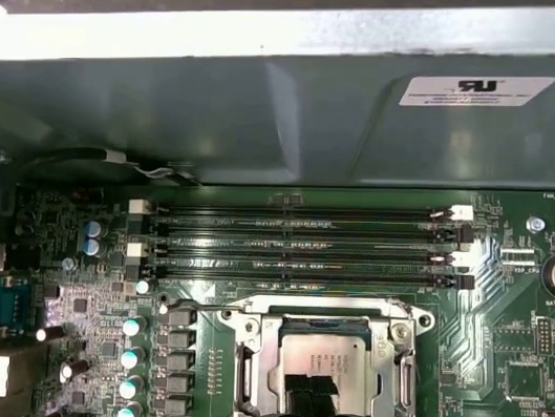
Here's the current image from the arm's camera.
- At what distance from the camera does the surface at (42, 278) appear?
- Approximately 21.0 centimetres.
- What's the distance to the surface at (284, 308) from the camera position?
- Approximately 19.9 centimetres.
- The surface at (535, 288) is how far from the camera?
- Approximately 19.3 centimetres.
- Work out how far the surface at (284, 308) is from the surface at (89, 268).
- Approximately 10.1 centimetres.
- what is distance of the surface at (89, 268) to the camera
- Approximately 20.9 centimetres.
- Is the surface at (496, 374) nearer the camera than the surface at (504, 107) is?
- No.
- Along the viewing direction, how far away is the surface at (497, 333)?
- Approximately 19.2 centimetres.
